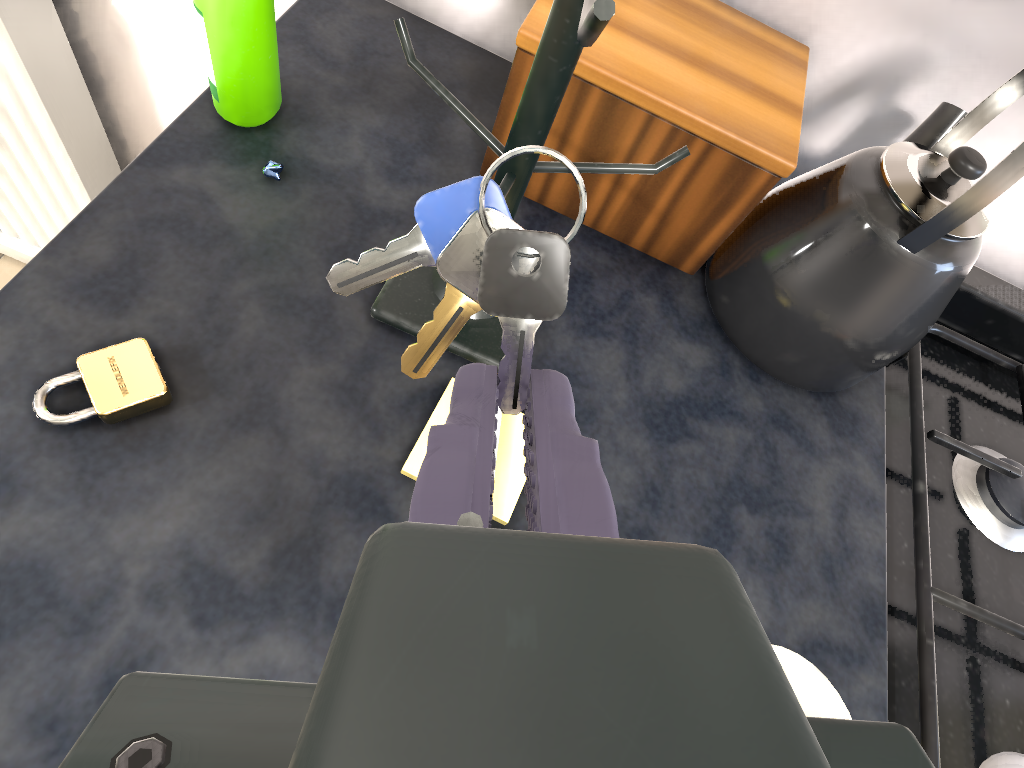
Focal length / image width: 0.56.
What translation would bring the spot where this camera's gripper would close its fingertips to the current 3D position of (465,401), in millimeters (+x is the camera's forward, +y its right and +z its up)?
(-26, -11, -2)

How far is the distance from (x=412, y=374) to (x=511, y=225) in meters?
0.048

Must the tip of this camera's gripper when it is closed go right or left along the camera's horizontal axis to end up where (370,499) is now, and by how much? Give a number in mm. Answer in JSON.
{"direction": "left", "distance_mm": 83}

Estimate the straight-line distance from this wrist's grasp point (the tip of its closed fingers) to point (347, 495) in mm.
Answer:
211

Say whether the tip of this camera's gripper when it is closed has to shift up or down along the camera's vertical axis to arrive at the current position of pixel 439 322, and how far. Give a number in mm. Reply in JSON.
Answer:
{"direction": "up", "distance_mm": 19}

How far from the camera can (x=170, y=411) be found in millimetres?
339

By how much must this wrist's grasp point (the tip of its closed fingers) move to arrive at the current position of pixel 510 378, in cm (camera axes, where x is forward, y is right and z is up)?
(-0.9, 0.0, 0.4)

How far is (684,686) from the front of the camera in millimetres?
37

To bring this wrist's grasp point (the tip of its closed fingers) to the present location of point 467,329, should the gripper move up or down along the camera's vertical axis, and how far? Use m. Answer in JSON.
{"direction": "up", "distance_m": 0.040}

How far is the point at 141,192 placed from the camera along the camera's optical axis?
39.5 cm

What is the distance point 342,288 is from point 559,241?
0.058m

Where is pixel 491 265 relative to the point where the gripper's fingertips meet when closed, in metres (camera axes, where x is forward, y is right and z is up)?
(-0.022, -0.005, 0.032)

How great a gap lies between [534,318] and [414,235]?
37 millimetres

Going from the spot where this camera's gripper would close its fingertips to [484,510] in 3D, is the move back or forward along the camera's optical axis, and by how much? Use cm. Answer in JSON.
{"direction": "back", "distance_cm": 6.4}

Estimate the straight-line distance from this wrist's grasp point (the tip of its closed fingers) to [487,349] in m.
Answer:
0.234

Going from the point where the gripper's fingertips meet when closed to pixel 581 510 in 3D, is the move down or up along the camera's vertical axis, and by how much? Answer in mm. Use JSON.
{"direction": "down", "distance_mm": 20}

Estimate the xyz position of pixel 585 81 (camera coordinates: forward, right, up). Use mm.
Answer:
(391, 49, 201)

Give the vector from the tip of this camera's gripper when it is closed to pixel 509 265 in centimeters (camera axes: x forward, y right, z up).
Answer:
(-2.2, 0.0, 3.2)

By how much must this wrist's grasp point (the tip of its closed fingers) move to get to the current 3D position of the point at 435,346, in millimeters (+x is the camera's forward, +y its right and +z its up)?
(-11, -20, 13)

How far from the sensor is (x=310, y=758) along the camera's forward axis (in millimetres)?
31
